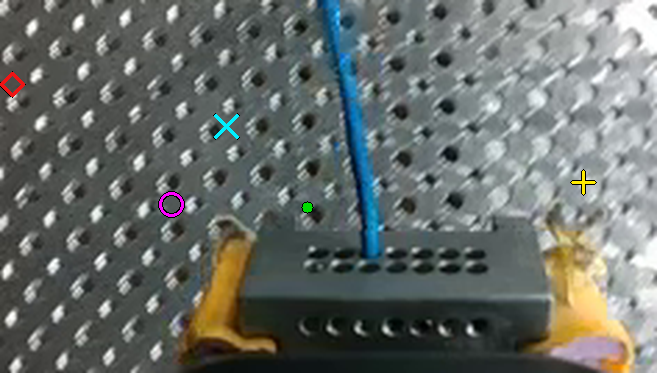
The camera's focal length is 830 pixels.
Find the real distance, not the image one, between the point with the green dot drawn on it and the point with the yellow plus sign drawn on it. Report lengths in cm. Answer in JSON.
{"result_cm": 11.8}

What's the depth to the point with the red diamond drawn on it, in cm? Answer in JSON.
{"result_cm": 37.0}

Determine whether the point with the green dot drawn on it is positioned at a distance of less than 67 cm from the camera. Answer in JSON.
{"result": true}

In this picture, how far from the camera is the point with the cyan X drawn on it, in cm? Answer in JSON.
{"result_cm": 36.1}

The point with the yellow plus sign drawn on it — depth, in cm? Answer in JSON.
{"result_cm": 34.7}

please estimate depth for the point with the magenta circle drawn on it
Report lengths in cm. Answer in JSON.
{"result_cm": 36.3}

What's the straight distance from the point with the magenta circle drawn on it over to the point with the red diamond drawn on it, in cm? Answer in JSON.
{"result_cm": 8.5}

